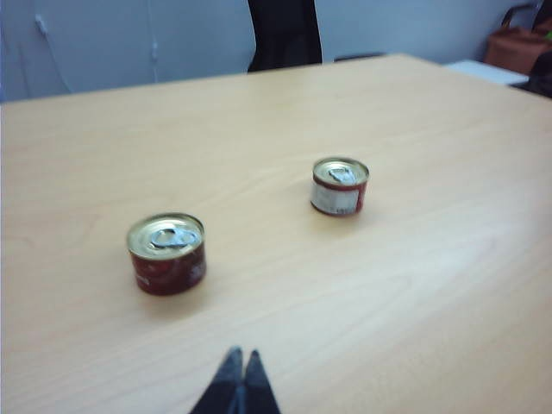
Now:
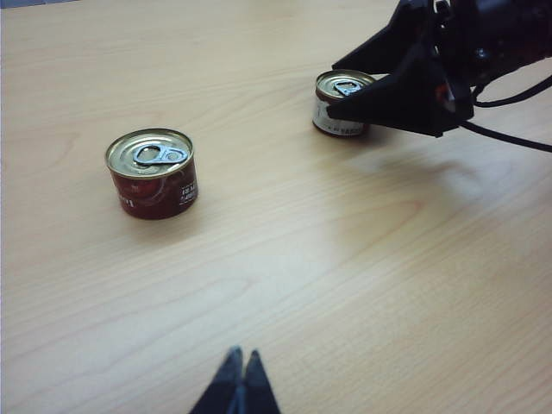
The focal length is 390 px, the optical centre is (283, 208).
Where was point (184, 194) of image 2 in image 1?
[193, 272]
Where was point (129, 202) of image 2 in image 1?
[145, 280]
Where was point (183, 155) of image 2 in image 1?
[194, 237]
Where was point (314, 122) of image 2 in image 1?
[312, 203]
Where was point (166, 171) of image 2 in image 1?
[180, 252]
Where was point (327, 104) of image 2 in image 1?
[323, 188]
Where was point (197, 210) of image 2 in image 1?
[205, 285]
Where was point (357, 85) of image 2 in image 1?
[349, 171]
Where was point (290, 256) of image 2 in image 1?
[290, 330]
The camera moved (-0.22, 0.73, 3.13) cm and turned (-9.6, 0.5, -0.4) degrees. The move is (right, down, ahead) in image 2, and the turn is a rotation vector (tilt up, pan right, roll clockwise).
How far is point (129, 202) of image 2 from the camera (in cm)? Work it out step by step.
Match in image 1: (145, 280)
Lens distortion: small
Without the rotation = (145, 280) rotated by (9.6, -0.5, 0.4) degrees = (143, 213)
Parallax in x = 143 - 129 = 14 px
Pixels from centre = 143 - 283 = -140 px
Depth = (focal length · move right - pixels from centre · move ahead) / parallax = (390 · (-0.22) - (-140) · 3.13) / 14 = (-85.8 - (-438.2)) / 14 = 352.4 / 14 = 25.2 cm
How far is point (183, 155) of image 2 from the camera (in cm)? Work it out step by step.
Match in image 1: (194, 237)
Lens distortion: small
Without the rotation = (194, 237) rotated by (9.6, -0.5, 0.4) degrees = (190, 171)
Parallax in y = 171 - 155 = 16 px
Pixels from centre = 171 - 208 = -37 px
Depth = (focal length · move down - pixels from centre · move ahead) / parallax = (390 · 0.73 - (-37) · 3.13) / 16 = (284.7 - (-115.81)) / 16 = 400.51 / 16 = 25.0 cm
